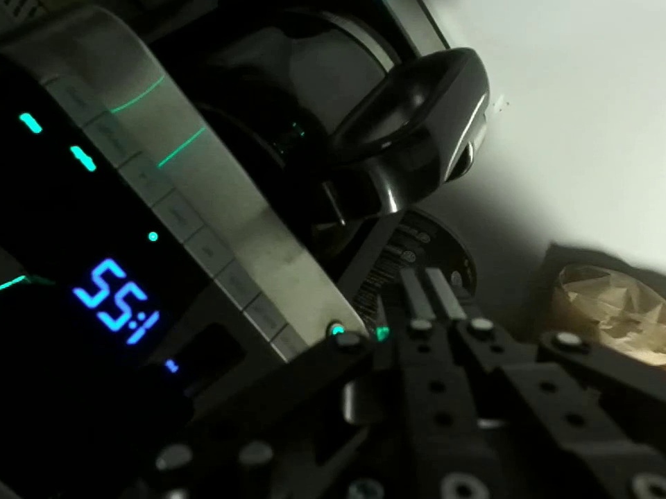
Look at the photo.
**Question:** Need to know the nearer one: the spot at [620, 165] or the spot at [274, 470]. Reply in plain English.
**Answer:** The spot at [274, 470] is nearer the lens.

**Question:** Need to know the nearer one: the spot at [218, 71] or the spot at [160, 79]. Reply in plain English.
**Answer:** The spot at [160, 79] is nearer the lens.

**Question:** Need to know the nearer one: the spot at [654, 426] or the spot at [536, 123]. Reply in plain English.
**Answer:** The spot at [654, 426] is nearer the lens.

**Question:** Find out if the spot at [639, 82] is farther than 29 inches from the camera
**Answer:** No

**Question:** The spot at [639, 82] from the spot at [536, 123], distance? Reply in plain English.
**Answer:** Roughly 2.8 inches in a straight line.

